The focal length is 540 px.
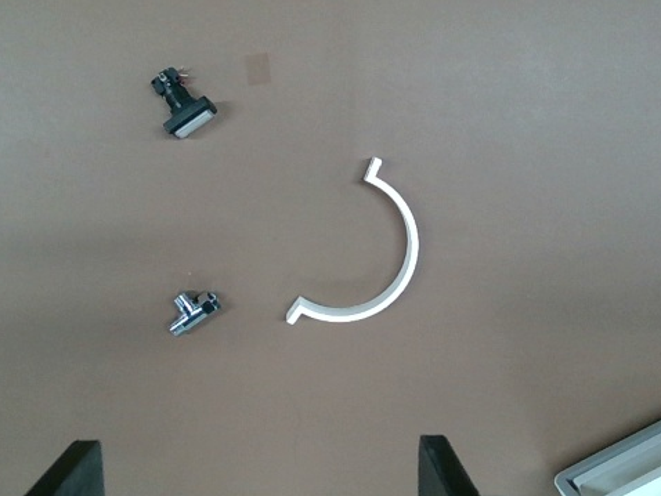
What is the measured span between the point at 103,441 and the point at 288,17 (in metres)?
0.509

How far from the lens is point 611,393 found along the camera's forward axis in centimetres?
62.1

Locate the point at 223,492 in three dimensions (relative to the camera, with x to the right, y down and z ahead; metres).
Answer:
(-0.126, 0.288, 0.620)

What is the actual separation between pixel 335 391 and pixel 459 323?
0.516ft

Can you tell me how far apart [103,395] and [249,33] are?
425 millimetres

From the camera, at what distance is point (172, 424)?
1.972 ft

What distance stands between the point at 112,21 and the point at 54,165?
0.158m

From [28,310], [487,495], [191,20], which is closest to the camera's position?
[191,20]

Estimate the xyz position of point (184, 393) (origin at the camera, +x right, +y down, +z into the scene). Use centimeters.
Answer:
(-16.5, 16.4, 59.5)

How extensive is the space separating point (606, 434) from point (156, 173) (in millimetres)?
582

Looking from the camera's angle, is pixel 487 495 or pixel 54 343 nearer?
pixel 54 343

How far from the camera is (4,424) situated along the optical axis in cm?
59.0

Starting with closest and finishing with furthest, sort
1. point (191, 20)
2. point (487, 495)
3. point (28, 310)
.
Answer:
point (191, 20) < point (28, 310) < point (487, 495)

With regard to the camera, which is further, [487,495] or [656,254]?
[487,495]

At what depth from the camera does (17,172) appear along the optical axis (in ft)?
1.774

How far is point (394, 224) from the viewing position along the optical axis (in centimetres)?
57.3

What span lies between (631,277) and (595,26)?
10.41 inches

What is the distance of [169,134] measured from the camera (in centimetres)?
54.3

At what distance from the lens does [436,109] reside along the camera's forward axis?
554 mm

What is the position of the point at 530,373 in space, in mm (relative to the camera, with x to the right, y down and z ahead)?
(223, 141, 612)

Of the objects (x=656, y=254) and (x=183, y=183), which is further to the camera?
(x=656, y=254)

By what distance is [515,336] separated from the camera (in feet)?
1.978

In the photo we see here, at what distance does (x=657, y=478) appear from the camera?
1.765 feet
